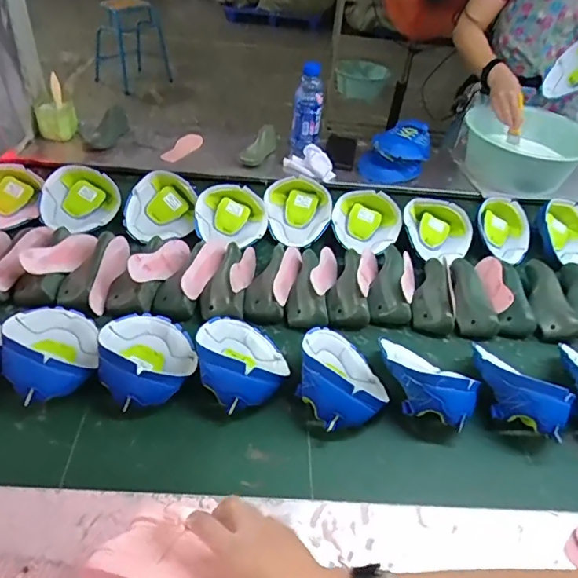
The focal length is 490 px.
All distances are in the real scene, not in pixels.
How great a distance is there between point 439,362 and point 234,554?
19.89 inches

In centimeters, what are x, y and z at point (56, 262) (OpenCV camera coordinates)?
(-39.3, -4.5, 83.0)

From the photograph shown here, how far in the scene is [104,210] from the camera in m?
1.05

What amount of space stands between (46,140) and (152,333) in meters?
0.73

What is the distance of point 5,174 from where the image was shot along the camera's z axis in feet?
3.31

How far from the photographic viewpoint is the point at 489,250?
1060 millimetres

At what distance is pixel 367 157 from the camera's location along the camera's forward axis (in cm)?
121.4

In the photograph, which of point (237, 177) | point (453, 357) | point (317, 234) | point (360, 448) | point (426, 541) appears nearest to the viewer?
point (426, 541)

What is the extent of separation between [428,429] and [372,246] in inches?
17.92

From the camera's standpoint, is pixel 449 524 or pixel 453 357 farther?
pixel 453 357

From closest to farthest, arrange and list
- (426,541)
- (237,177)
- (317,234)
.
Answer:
1. (426,541)
2. (317,234)
3. (237,177)

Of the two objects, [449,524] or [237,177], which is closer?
[449,524]

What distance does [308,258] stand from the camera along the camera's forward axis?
93.1cm

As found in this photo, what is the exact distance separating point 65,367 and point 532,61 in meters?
1.47

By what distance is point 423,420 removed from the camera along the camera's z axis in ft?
2.30

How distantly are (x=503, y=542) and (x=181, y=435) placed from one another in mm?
413

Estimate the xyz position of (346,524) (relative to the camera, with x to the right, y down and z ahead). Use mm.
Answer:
(67, 271, 566)

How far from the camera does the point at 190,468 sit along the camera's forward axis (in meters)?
0.61

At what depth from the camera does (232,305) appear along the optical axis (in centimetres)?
81.6

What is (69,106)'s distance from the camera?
1.21 m

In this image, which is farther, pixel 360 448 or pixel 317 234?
pixel 317 234

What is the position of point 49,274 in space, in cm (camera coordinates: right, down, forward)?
(-40.0, -2.4, 82.0)

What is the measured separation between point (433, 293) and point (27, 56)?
109.4cm
